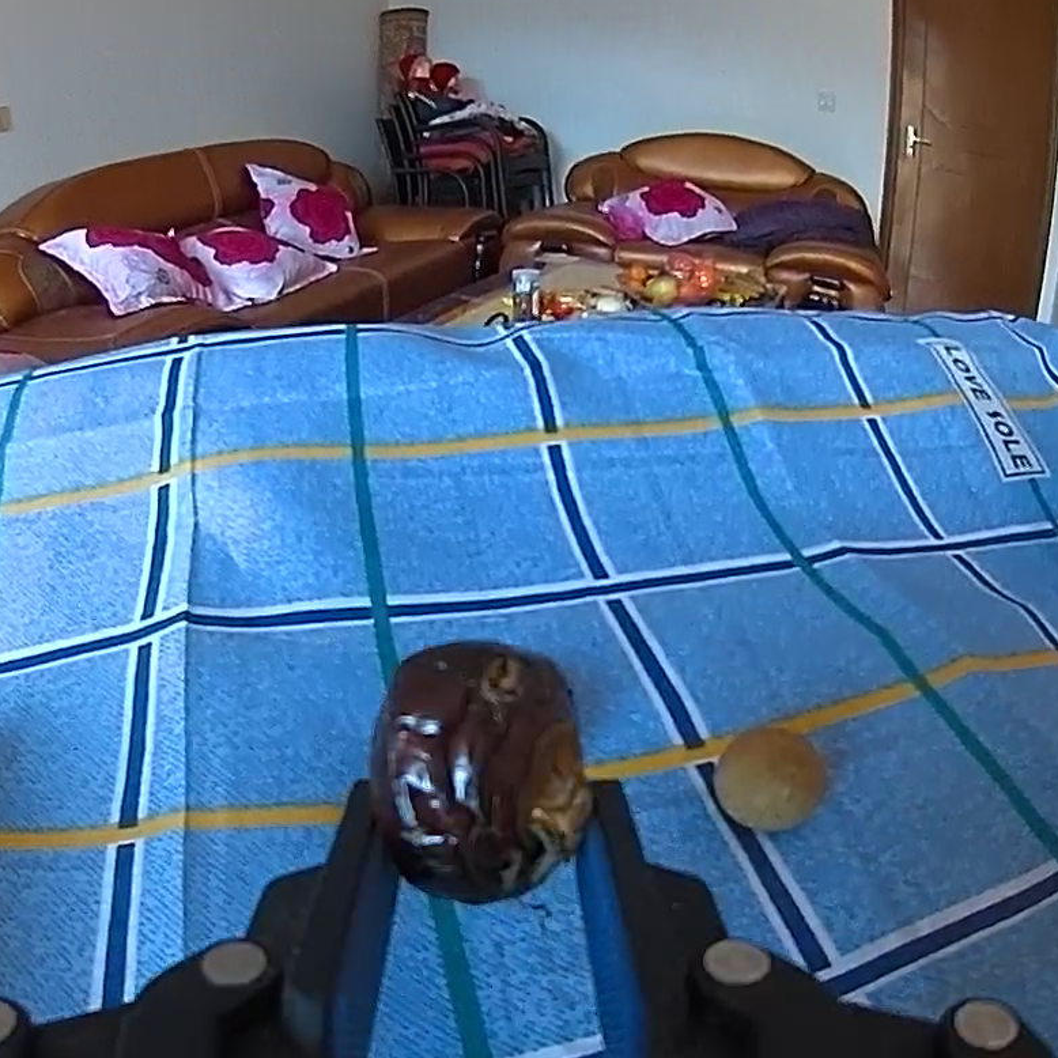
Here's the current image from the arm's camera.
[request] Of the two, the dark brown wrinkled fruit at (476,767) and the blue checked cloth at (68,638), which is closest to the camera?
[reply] Between the blue checked cloth at (68,638) and the dark brown wrinkled fruit at (476,767), the nearer to the camera turns out to be the dark brown wrinkled fruit.
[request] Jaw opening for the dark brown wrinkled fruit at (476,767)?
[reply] The estimated width of the dark brown wrinkled fruit at (476,767) is 1 inch.
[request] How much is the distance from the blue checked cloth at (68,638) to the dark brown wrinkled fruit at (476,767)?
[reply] Between the blue checked cloth at (68,638) and the dark brown wrinkled fruit at (476,767), the distance is 8 inches.
